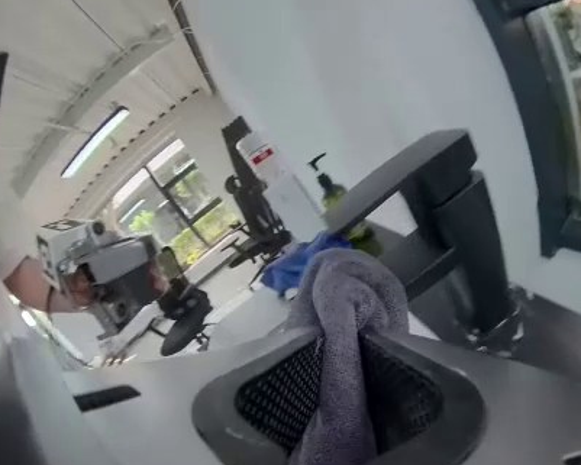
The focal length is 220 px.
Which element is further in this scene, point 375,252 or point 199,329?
point 199,329

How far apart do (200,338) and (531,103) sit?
7.651ft

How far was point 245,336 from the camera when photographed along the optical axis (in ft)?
1.424

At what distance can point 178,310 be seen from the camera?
6.340 ft

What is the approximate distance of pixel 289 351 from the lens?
8.6 cm

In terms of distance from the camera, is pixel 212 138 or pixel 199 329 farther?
pixel 212 138

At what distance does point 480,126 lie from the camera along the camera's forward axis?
9.76 inches

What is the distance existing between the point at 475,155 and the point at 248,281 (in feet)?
9.891

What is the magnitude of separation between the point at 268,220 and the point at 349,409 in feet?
8.019

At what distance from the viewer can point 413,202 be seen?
0.117m

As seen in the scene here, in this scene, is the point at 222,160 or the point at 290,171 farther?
the point at 222,160

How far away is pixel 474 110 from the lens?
9.41 inches

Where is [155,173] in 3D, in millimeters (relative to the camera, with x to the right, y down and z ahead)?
(-2698, -1119, 4099)

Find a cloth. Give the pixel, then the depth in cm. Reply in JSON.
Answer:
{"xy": [345, 383], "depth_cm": 9.4}

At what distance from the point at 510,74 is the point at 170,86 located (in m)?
3.905

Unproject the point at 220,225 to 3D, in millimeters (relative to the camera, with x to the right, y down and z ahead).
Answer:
(-1438, -141, 4572)

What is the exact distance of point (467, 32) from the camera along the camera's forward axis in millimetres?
191

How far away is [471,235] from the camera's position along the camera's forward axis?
0.341 feet
